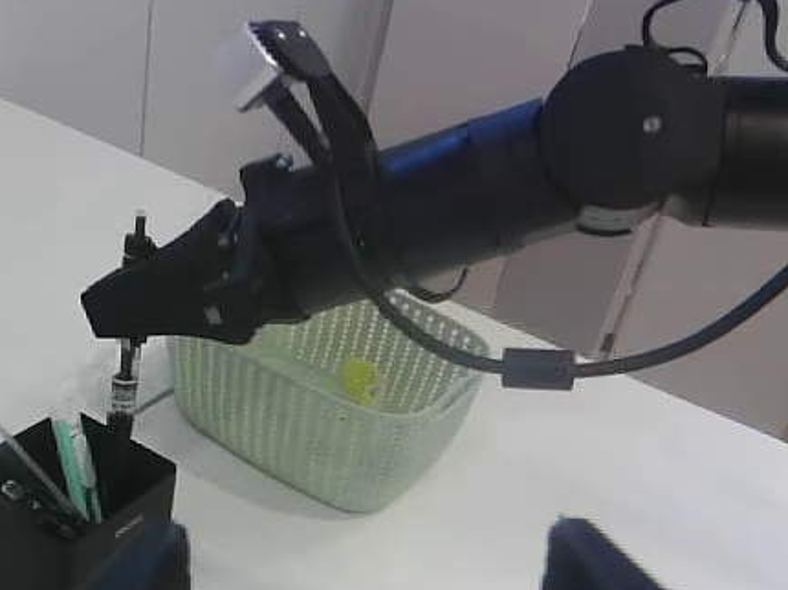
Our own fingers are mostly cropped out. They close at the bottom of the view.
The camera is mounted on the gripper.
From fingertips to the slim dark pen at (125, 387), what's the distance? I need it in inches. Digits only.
13.9
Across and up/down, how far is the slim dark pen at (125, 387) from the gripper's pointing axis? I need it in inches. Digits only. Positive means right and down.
[-4.7, 4.3]
